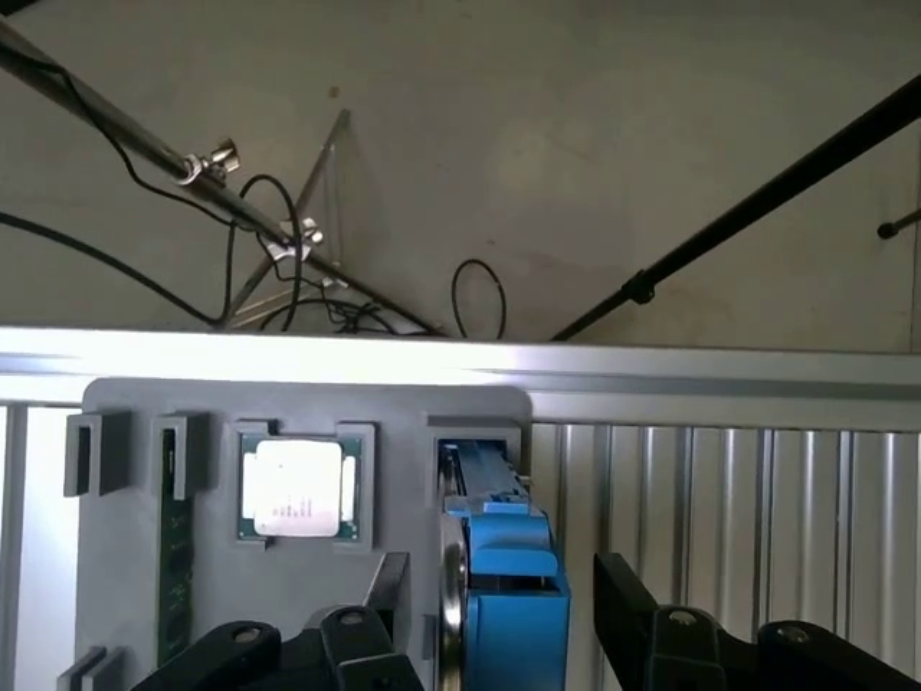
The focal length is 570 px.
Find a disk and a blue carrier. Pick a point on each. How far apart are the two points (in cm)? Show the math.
Disk: pixel (452, 603), depth ≈ 12.2 cm
Blue carrier: pixel (510, 598), depth ≈ 11.1 cm
Offset across the image ≈ 1.3 cm
Depth offset = 12.2 - 11.1 = 1.1 cm
Total distance = √(offset across the image² + depth offset²) = √(1.3² + 1.1²) = 1.7 cm
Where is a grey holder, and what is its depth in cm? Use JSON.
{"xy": [131, 546], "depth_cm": 25.9}
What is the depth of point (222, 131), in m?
1.104
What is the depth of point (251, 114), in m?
1.107
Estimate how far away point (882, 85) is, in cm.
115.2
